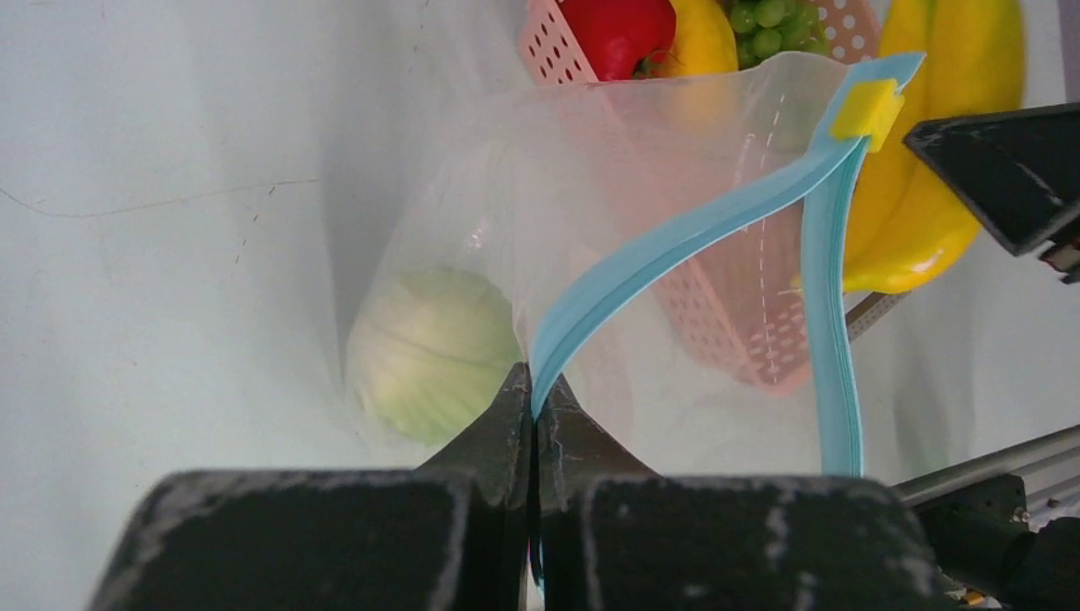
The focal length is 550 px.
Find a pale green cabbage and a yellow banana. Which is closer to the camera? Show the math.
Pale green cabbage: pixel (433, 344), depth ~ 35.1 cm
Yellow banana: pixel (973, 66), depth ~ 25.1 cm
Comparison: 25.1 < 35.1
Closer: yellow banana
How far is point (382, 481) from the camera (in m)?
0.03
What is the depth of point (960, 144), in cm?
25.1
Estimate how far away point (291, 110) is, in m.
0.33
